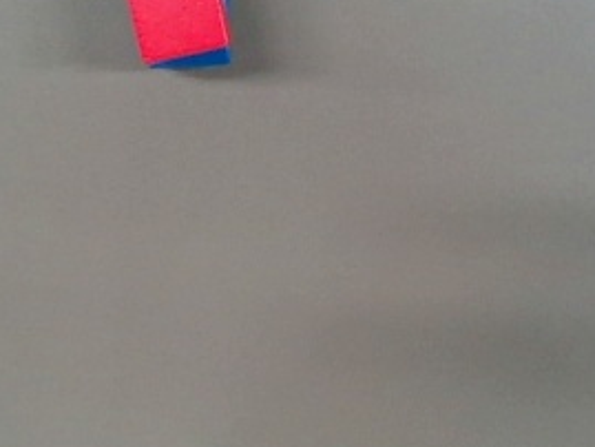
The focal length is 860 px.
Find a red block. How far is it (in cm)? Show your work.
Location: (178, 3)
Opposite edges: (134, 22), (222, 0)
Size in the image = √((222 - 134)² + (22 - 0)²) = 91 px
Physical size ≈ 4.9 cm
Depth = focal length · physical size / size in the image = 860 · 4.9 / 91 = 46.3 cm
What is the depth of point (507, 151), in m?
0.577
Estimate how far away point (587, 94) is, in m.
0.567
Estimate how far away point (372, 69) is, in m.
0.564
